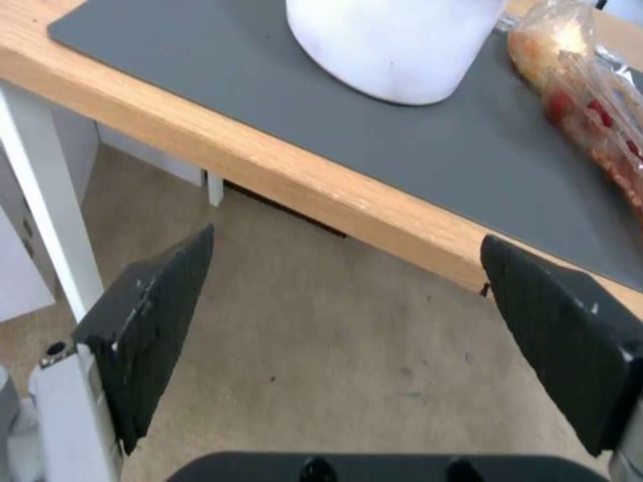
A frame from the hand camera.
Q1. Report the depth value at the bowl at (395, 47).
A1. 25.5 centimetres

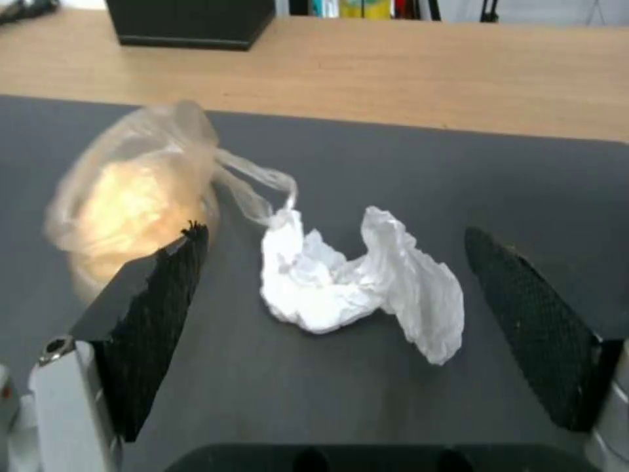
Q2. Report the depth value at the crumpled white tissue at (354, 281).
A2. 17.4 centimetres

